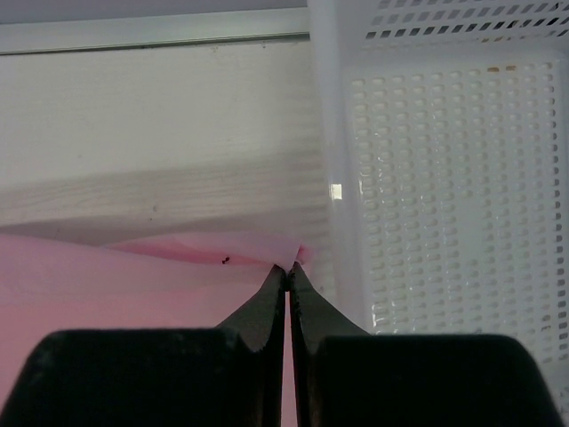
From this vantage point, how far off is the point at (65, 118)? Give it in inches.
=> 9.7 inches.
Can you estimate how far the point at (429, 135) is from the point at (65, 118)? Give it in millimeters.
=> 271 millimeters.
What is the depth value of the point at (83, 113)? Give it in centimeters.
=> 24.6 centimeters.
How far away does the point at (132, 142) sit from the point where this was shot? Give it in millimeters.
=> 252 millimeters.
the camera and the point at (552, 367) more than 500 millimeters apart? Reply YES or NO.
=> NO.
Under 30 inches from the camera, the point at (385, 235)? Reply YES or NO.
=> YES.
